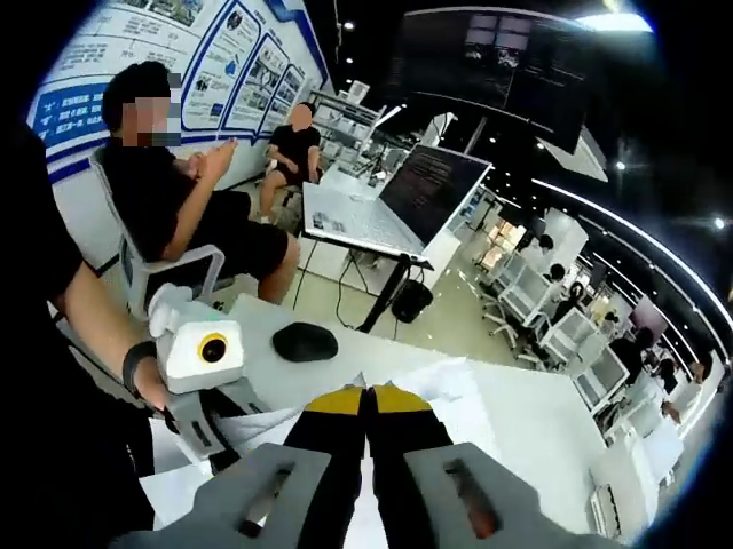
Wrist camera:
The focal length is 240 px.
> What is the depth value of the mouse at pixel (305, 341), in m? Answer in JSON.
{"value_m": 0.33}
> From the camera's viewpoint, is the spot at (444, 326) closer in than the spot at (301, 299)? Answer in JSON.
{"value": false}
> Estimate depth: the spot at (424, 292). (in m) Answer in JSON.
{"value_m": 1.80}
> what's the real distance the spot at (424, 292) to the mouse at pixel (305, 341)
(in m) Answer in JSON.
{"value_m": 1.56}
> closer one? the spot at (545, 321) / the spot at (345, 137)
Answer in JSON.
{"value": "spot at (545, 321)"}
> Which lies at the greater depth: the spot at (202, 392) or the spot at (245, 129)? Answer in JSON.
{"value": "spot at (245, 129)"}
